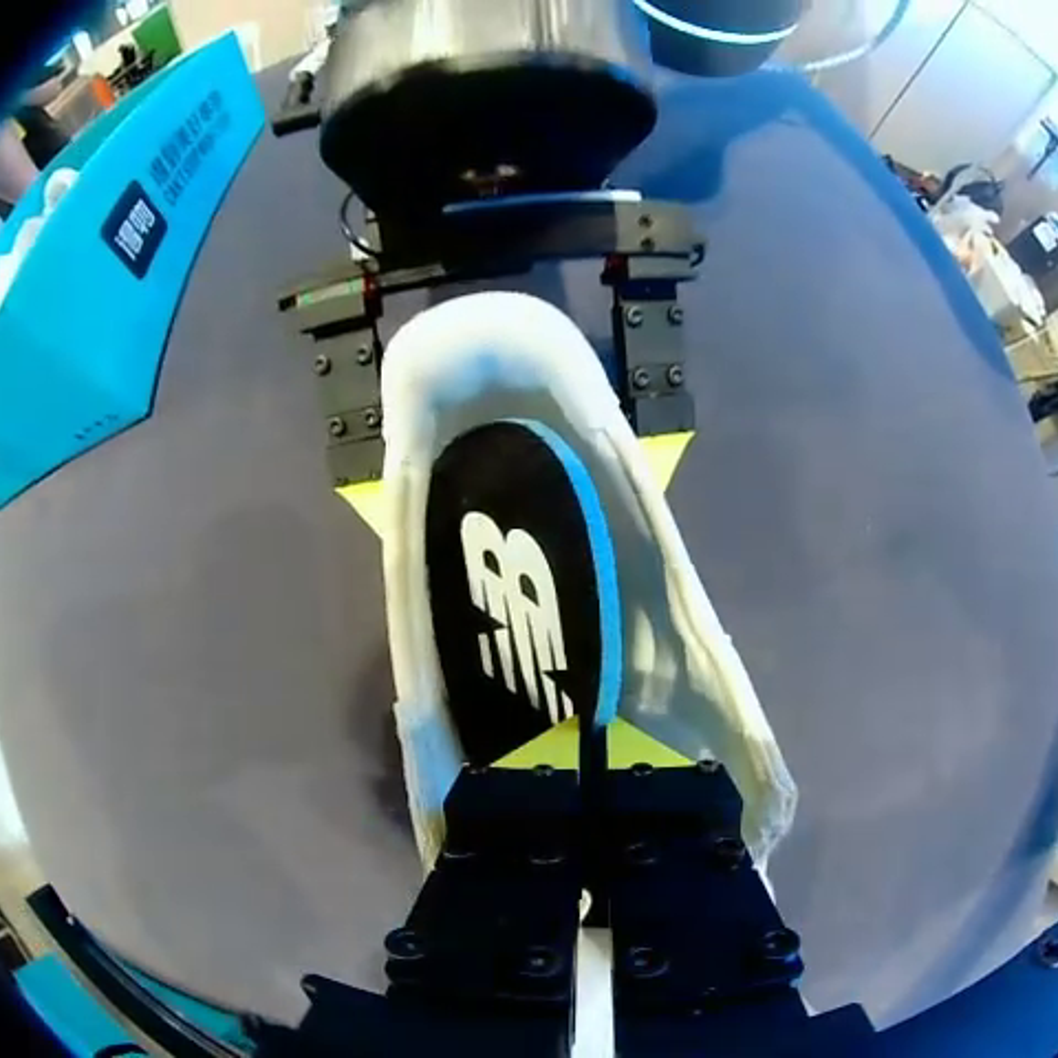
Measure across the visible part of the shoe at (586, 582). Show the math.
True size: about 7.8 cm
Opposite edges: (386, 604), (695, 571)
Size in pixels = sqrt((695 - 386)^2 + (604 - 571)^2) = 311 px
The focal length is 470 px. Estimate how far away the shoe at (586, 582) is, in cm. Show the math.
Distance from the camera = focal length * true size / size in pixels = 470 * 7.8 / 311 = 11.8 cm
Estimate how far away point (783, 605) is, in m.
0.200
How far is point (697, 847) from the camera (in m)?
0.066
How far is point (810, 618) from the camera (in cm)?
20.0
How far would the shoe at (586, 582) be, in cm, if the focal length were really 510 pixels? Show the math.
Distance from the camera = focal length * true size / size in pixels = 510 * 7.8 / 311 = 12.8 cm
